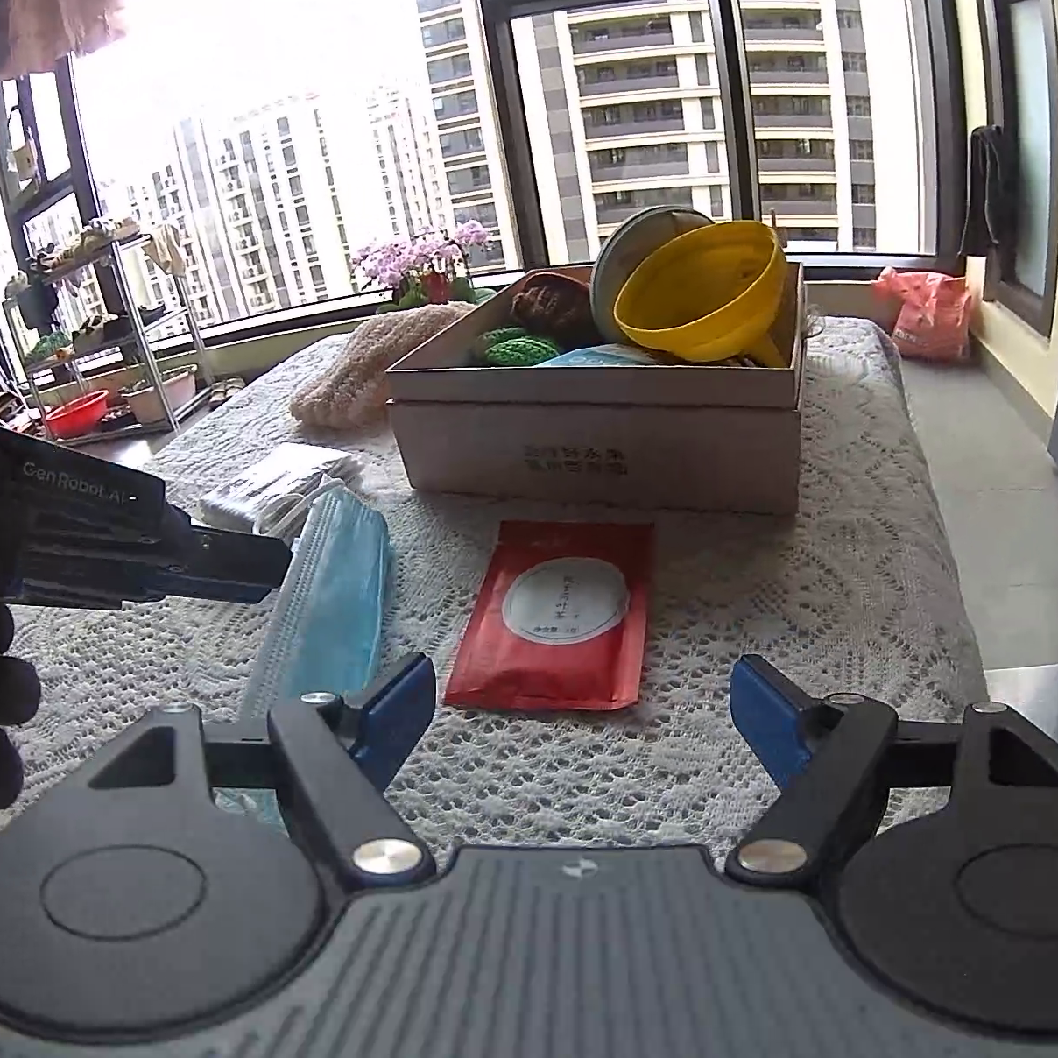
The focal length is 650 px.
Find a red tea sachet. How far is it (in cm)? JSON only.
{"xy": [554, 637], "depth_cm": 23.2}
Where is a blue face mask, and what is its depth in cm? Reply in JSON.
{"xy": [350, 581], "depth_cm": 23.8}
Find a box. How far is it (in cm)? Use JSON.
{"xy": [710, 439], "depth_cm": 26.7}
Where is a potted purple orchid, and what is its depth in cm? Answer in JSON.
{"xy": [423, 269], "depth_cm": 168.7}
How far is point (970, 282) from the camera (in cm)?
158.1
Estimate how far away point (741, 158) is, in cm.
165.6
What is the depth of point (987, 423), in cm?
131.5
